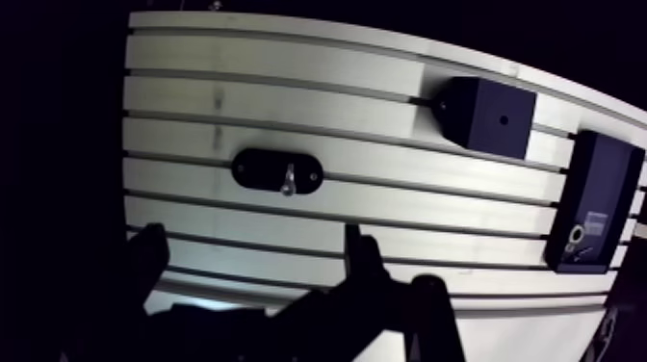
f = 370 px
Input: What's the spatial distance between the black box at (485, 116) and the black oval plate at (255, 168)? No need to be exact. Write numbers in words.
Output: twenty-five centimetres
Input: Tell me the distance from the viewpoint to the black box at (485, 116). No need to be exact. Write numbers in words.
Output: thirty-four centimetres
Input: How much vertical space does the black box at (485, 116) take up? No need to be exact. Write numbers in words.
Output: seven centimetres
